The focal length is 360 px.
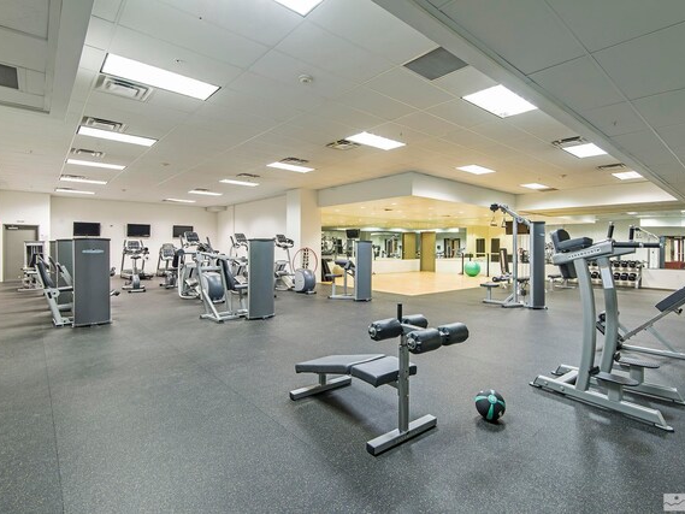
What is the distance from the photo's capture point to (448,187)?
9265mm

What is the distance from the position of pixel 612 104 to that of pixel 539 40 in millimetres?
1607

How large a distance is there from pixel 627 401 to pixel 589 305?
0.77 m

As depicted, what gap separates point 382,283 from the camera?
11447mm

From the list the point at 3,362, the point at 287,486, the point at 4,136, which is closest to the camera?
the point at 287,486

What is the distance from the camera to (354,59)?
3.44 metres

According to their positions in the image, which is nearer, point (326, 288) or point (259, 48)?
point (259, 48)

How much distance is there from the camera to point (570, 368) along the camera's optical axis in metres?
3.10

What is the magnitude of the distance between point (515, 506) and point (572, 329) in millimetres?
4197

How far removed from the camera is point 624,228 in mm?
12089

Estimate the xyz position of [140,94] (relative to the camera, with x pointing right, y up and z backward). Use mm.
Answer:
(-2404, 1939, -4314)

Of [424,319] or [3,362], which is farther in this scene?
[3,362]

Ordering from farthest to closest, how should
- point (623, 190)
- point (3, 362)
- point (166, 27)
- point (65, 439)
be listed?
point (623, 190) → point (3, 362) → point (166, 27) → point (65, 439)

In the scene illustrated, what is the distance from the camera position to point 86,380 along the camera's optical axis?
10.0 ft

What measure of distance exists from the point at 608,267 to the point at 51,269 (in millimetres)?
8995

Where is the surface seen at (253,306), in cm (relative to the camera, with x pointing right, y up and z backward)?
(-140, -78, -568)

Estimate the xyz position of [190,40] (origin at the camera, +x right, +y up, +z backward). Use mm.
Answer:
(-1328, 1905, -3168)

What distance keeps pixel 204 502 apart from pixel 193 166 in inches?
304

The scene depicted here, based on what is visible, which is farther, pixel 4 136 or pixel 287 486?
pixel 4 136

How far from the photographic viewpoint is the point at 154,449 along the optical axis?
2008 millimetres

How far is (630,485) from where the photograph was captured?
1.66 m

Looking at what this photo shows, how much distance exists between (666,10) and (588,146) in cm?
453

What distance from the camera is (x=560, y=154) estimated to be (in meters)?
6.53
